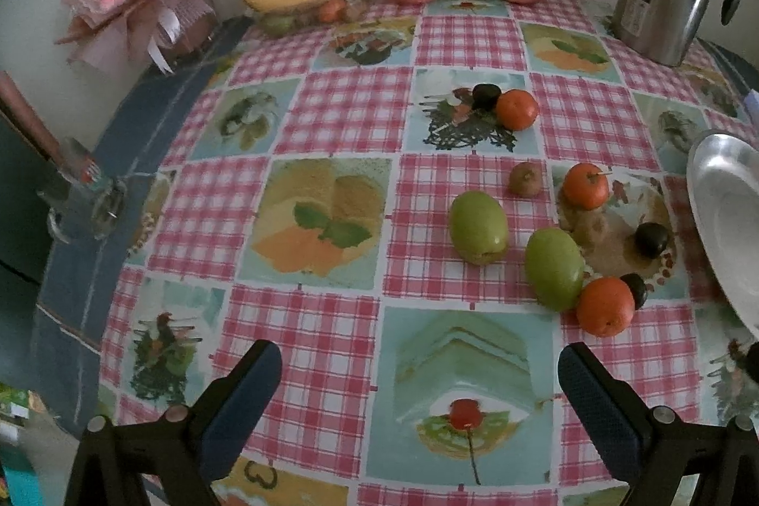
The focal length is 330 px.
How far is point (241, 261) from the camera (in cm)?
24.3
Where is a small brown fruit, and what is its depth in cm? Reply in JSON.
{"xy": [524, 178], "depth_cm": 23.0}
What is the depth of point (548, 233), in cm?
20.2
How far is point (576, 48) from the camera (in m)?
0.33
